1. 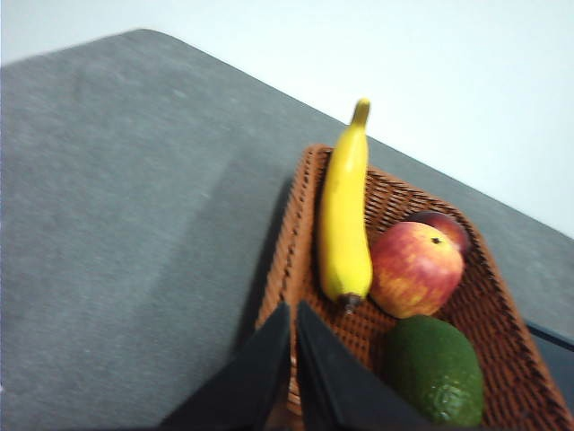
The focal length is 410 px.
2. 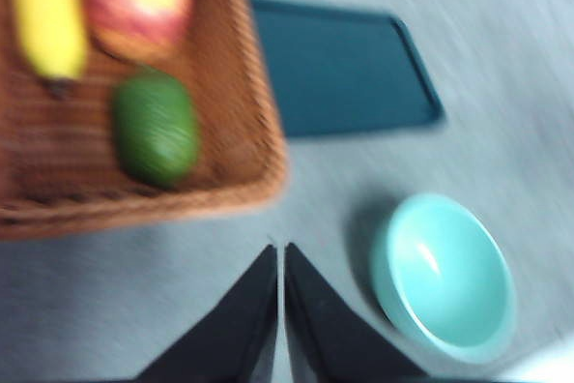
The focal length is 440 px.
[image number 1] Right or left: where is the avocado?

Right

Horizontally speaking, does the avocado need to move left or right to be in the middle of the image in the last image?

Right

